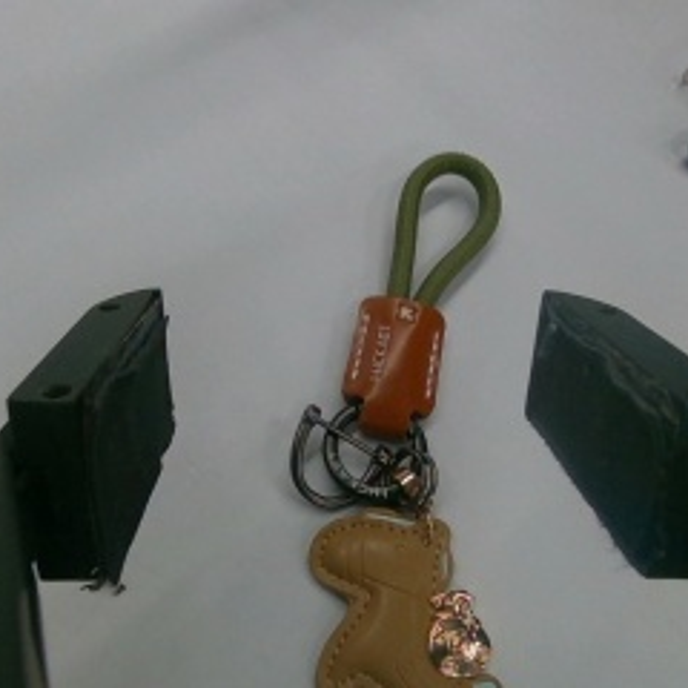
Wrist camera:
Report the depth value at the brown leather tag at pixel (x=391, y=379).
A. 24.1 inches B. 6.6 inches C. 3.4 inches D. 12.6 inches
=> B.
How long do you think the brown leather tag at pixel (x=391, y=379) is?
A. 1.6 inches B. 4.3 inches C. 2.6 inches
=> A.
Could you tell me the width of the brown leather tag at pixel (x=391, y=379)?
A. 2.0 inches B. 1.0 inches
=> B.
